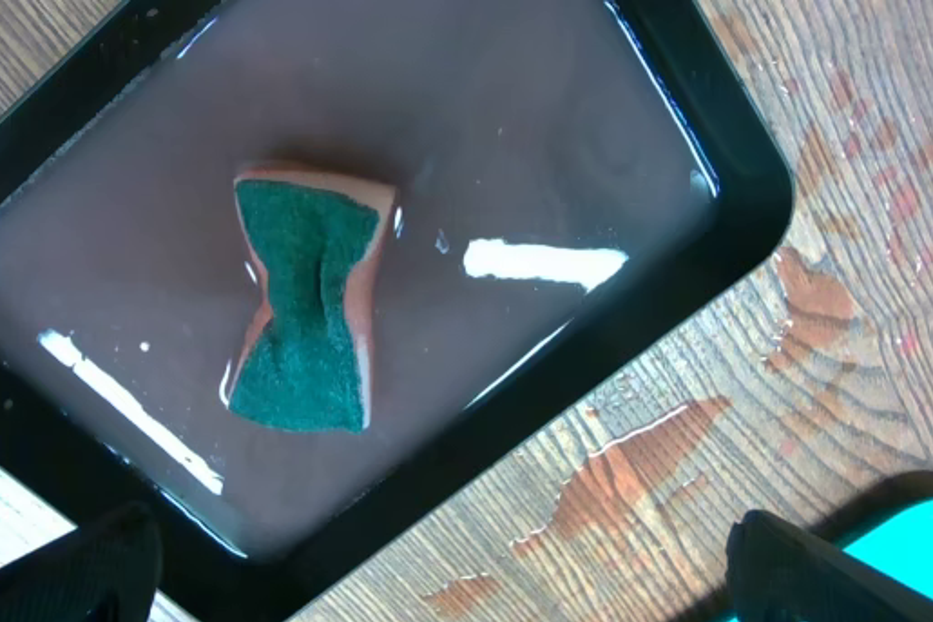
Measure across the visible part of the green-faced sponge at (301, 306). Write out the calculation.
Physical span ~ 9.6 cm
Edges: (287, 428), (317, 170)
Apparent span = sqrt((317 - 287)**2 + (428 - 170)**2) = 260 px
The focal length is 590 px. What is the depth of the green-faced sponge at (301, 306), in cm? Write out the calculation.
Depth = focal length * physical span / apparent span = 590 * 9.6 / 260 = 21.8 cm
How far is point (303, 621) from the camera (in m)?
0.281
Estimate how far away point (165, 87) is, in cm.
20.0
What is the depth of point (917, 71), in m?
0.232
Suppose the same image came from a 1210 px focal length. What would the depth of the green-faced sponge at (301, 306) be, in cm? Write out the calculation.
Depth = focal length * physical span / apparent span = 1210 * 9.6 / 260 = 44.7 cm
